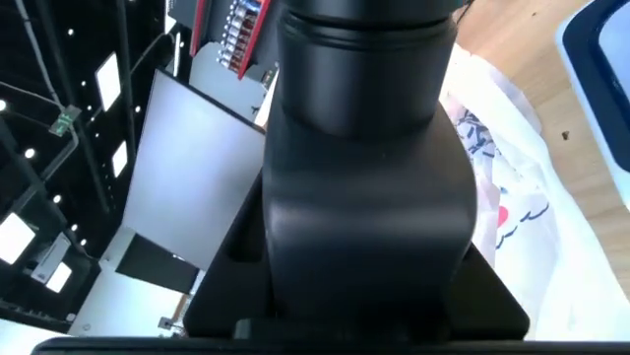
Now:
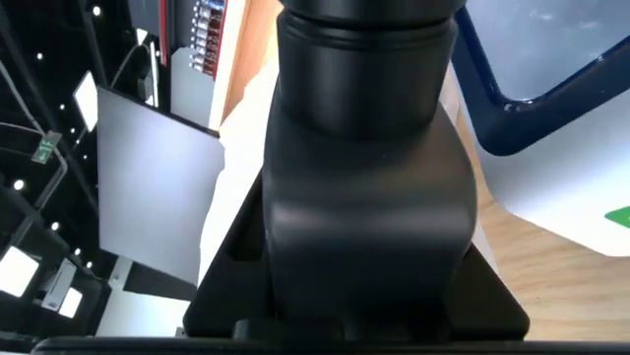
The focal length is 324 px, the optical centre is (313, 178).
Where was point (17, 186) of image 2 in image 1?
[27, 155]
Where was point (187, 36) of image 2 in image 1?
[219, 32]
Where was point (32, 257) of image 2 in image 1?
[30, 227]
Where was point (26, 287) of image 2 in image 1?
[18, 256]
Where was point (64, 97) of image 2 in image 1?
[87, 74]
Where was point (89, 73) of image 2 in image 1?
[113, 54]
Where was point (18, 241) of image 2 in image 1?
[19, 208]
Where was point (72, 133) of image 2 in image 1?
[88, 110]
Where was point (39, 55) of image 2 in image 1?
[70, 31]
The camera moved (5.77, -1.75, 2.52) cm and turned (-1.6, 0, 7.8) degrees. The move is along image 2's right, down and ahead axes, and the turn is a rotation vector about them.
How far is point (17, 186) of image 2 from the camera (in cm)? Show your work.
Same point in image 1: (27, 155)
Lens distortion: small
Corrected for the turn = (27, 155) rotated by (1.6, 0, -7.8) degrees = (26, 185)
Parallax in x = 26 − 17 = 9 px, too small to triangulate
Depth ≈ 301.6 cm
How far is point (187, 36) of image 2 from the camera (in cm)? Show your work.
Same point in image 1: (219, 32)
Lens distortion: small
Corrected for the turn = (219, 32) rotated by (1.6, 0, -7.8) degrees = (198, 35)
Parallax in x = 198 − 187 = 11 px
Pixels from centre = 198 − 313 = -115 px
Depth = (focal length × move right − pixels from centre × move ahead) / parallax = (324 × 5.77 − (-115) × 2.52) / 11 = (1869.48 − (-289.8)) / 11 = 2159.28 / 11 = 196.3 cm
